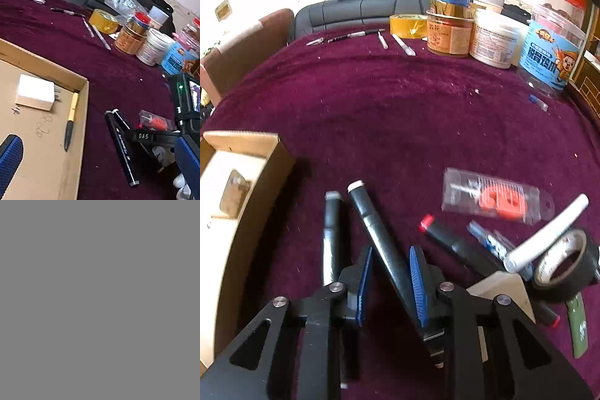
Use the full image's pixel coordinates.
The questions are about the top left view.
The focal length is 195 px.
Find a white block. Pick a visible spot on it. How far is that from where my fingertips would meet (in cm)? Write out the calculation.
Where the fingertips would meet: at (96, 133), depth ≈ 13.1 cm
White block: at (34, 92), depth ≈ 27.2 cm
Forward = object depth − fingertip depth = 27.2 − 13.1 = 14.1 cm
Right of the fingertips ≈ -8.9 cm
Down from the fingertips ≈ -2.2 cm
Straight-line distance = √(forward² + right² + down²) = √(14.1² + (-8.9)² + (-2.2)²) = 16.8 cm
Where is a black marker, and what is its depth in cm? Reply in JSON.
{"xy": [122, 148], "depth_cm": 29.7}
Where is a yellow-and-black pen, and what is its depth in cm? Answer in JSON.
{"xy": [71, 120], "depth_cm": 29.5}
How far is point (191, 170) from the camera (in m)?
0.087
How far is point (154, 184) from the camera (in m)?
0.279
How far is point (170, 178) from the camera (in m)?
0.303
